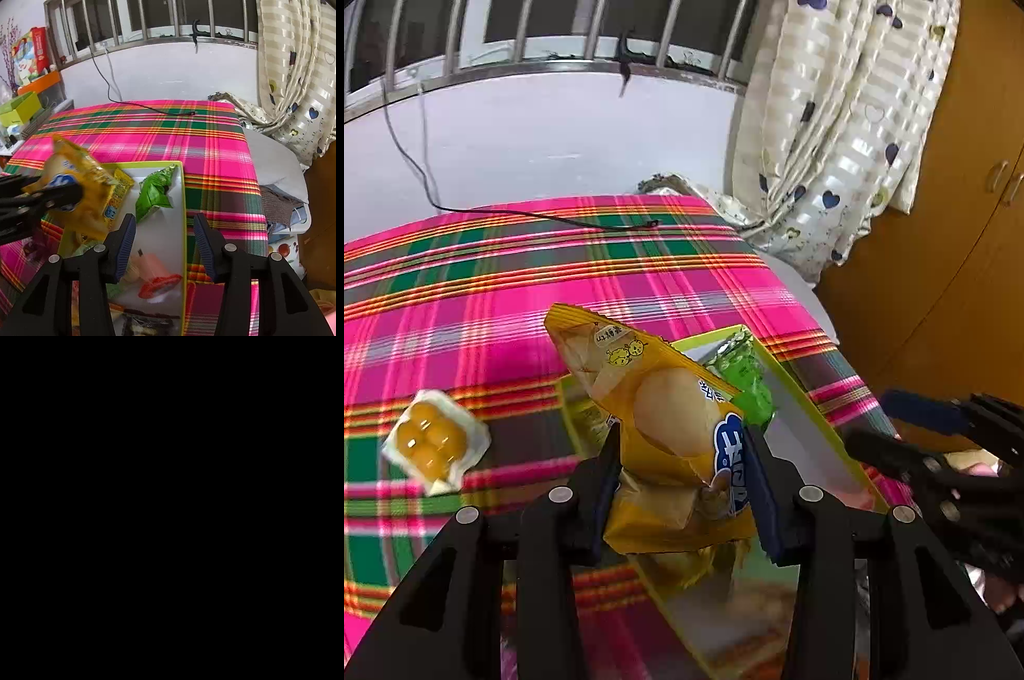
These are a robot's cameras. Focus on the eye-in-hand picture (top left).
the green snack packet seen at <155, 193> distance from lens - 0.192 m
the plaid-covered table seen at <164, 134> camera distance - 0.351 m
far object the point at <132, 116> vs the point at <176, 48> - The point at <176, 48>
relative depth the point at <148, 156> wrt the point at <69, 169> - 0.166 m
viewer distance to the point at <133, 66> - 0.611 m
the point at <138, 192> depth value - 0.238 m
